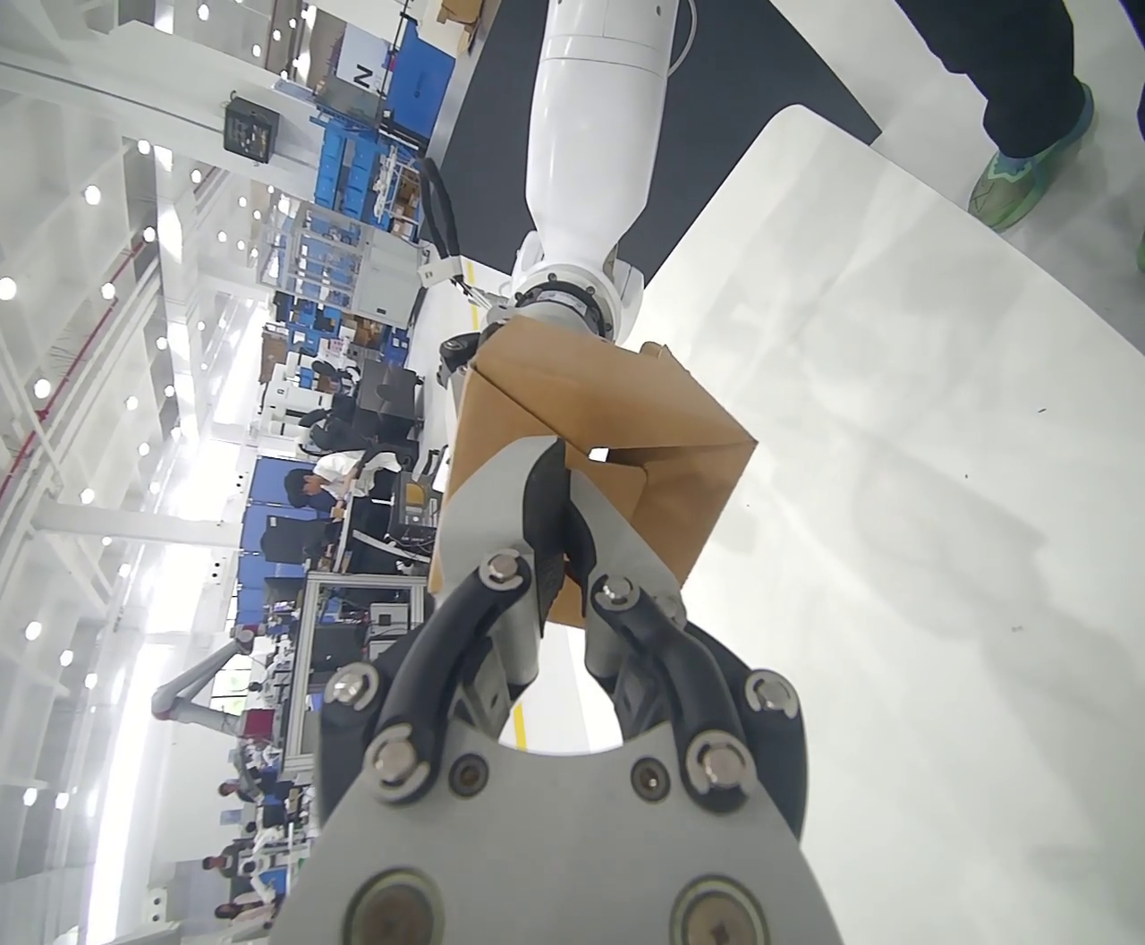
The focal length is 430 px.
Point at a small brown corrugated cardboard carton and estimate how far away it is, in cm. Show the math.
Position in the image: (550, 382)
Endpoints: (463, 398), (735, 484)
Size in pixels = sqrt((735 - 463)**2 + (484 - 398)**2) = 285 px
True size ~ 9.5 cm
Distance from the camera = focal length * true size / size in pixels = 430 * 9.5 / 285 = 14.3 cm
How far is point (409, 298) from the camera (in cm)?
547.9
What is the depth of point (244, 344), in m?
6.208
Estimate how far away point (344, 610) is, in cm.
353.3
